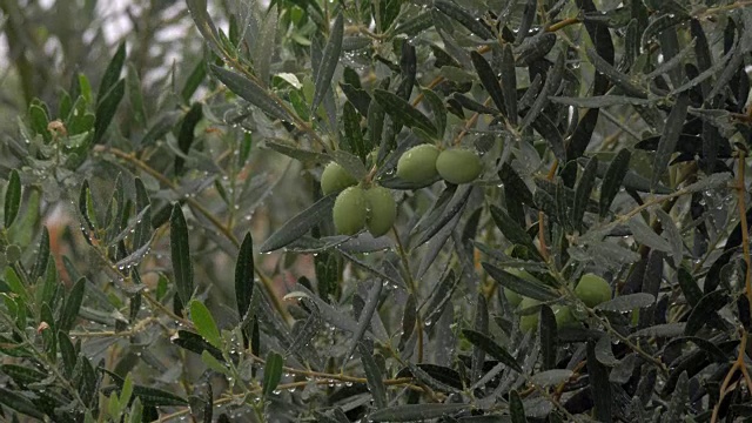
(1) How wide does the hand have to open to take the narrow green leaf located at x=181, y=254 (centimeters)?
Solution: 0.9 cm
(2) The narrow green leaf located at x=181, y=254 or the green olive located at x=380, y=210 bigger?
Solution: the narrow green leaf
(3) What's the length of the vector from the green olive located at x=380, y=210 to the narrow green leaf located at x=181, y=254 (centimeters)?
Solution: 13.0 cm
